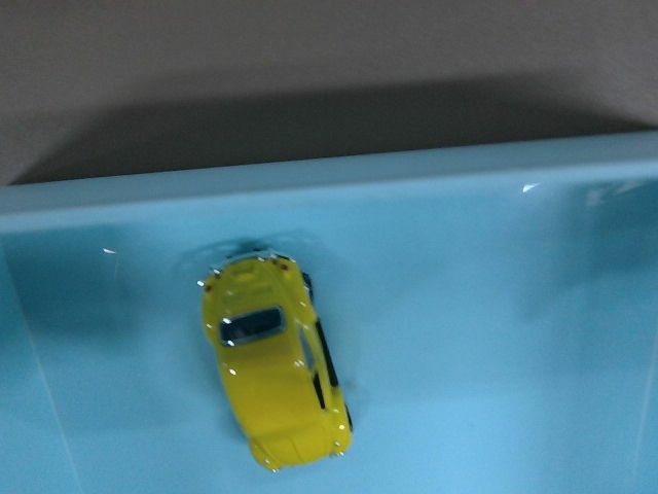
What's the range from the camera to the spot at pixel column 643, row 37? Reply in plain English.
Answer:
The depth is 18 cm.
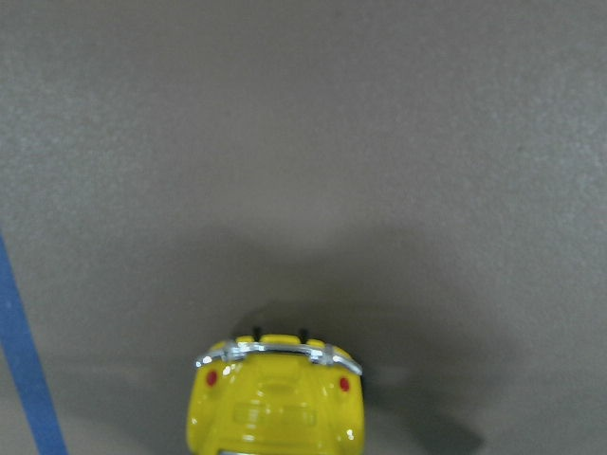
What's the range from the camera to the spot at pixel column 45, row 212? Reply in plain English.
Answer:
The depth is 11 cm.
